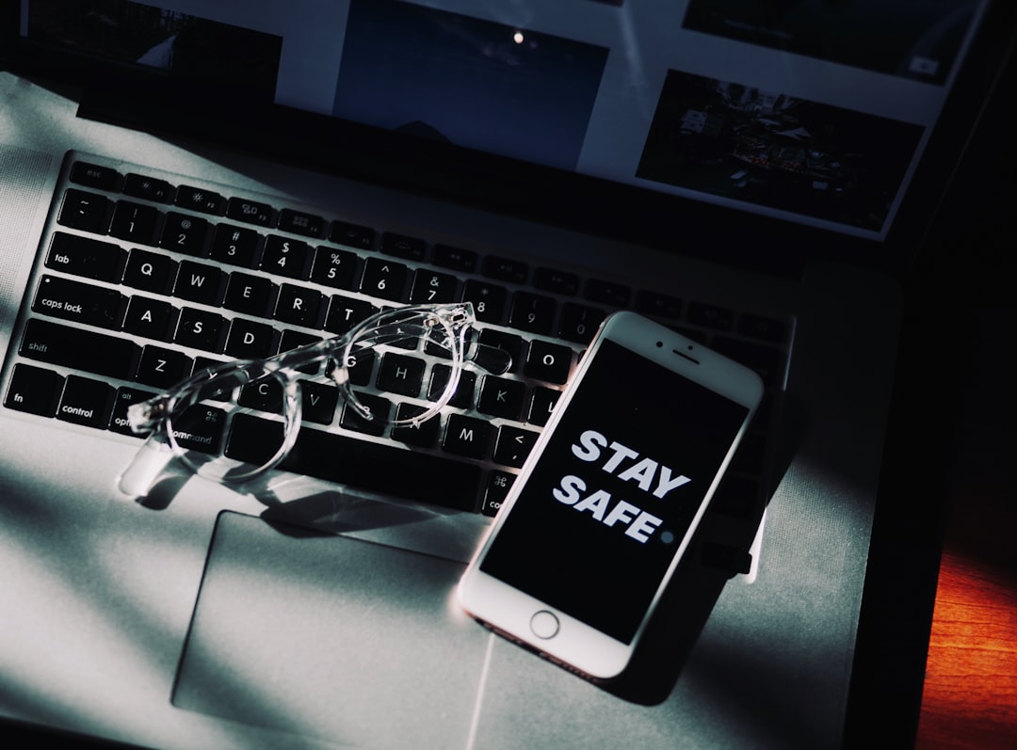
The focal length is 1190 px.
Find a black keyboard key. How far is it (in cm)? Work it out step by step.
Pixel: (363, 463)
Edges: (230, 433), (478, 490)
Apparent size = √((478 − 230)² + (490 − 433)²) = 254 px
True size ≈ 9.3 cm
Depth = focal length × true size ÷ apparent size = 1190 × 9.3 ÷ 254 = 43.6 cm
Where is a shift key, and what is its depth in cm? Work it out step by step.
Pixel: (79, 348)
Edges: (23, 337), (137, 362)
Apparent size = √((137 − 23)² + (362 − 337)²) = 117 px
True size ≈ 4.2 cm
Depth = focal length × true size ÷ apparent size = 1190 × 4.2 ÷ 117 = 42.7 cm
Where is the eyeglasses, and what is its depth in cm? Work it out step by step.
Pixel: (316, 378)
Edges: (121, 475), (503, 351)
Apparent size = √((503 − 121)² + (475 − 351)²) = 402 px
True size ≈ 14.6 cm
Depth = focal length × true size ÷ apparent size = 1190 × 14.6 ÷ 402 = 43.2 cm
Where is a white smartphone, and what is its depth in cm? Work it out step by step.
Pixel: (611, 495)
Edges: (532, 647), (694, 343)
Apparent size = √((694 − 532)² + (647 − 343)²) = 344 px
True size ≈ 12.8 cm
Depth = focal length × true size ÷ apparent size = 1190 × 12.8 ÷ 344 = 44.3 cm
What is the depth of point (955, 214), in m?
0.433
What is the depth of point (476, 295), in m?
0.448
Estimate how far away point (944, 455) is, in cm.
46.9
